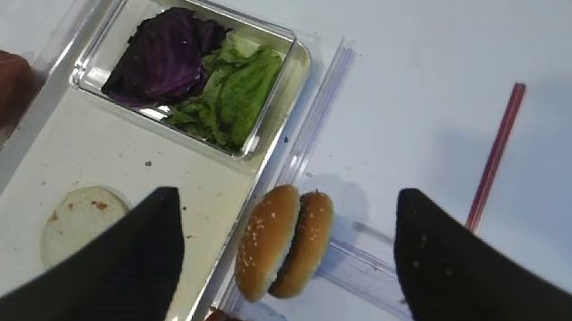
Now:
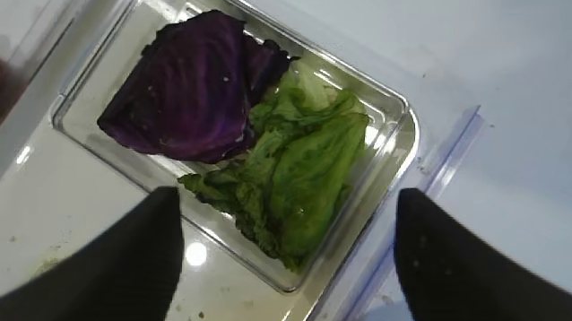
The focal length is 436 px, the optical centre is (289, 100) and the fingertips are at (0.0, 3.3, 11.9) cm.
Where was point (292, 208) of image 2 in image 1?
[237, 115]
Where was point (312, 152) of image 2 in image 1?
[244, 78]
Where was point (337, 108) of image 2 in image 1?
[259, 53]
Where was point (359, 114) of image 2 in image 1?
[275, 57]
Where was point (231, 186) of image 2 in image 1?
[196, 112]
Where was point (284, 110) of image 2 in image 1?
[224, 56]
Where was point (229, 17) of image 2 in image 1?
[184, 9]
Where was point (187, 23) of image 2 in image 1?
[157, 18]
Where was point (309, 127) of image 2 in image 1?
[242, 66]
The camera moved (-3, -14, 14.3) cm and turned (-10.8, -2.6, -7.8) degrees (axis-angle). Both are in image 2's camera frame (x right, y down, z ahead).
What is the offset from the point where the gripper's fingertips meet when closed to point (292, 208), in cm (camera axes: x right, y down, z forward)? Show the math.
In image 1: (237, 115)
Lens distortion: small
Without the rotation = (237, 115) rotated by (10.8, 2.6, 7.8) degrees = (261, 27)
Disparity in y = 27 - 208 = -181 px
Pixels from centre = 27 - 100 = -73 px
Depth = (focal length * move down - pixels from centre * move ahead) / disparity = (436 * (-14) - (-73) * 14.3) / (-181) = (-6104 - (-1043.9)) / (-181) = -5060.1 / (-181) = 28.0 cm
Right of the camera = (x - centre x) * depth / focal length = (292 - 289) * 28.0 / 436 = 0.2 cm
Down from the camera = (y - centre y) * depth / focal length = (208 - 100) * 28.0 / 436 = 6.9 cm
From the fingertips = (right, down, depth) - fingertips = (0.2, 6.9, 28.0) - (0.0, 3.3, 11.9) = (0.2, 3.6, 16.1) cm
Is that point where the fingertips would close? no
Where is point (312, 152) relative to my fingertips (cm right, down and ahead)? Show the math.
In image 1: (244, 78)
Lens distortion: small
Without the rotation = (244, 78) rotated by (10.8, 2.6, 7.8) degrees = (272, -11)
Disparity in y = -11 - 152 = -163 px
Pixels from centre = -11 - 100 = -111 px
Depth = (focal length * move down - pixels from centre * move ahead) / disparity = (436 * (-14) - (-111) * 14.3) / (-163) = (-6104 - (-1587.3)) / (-163) = -4516.7 / (-163) = 27.7 cm
Right of the camera = (x - centre x) * depth / focal length = (312 - 289) * 27.7 / 436 = 1.5 cm
Down from the camera = (y - centre y) * depth / focal length = (152 - 100) * 27.7 / 436 = 3.3 cm
From the fingertips = (right, down, depth) - fingertips = (1.5, 3.3, 27.7) - (0.0, 3.3, 11.9) = (1.5, 0.0, 15.8) cm
Is that point where the fingertips would close? no
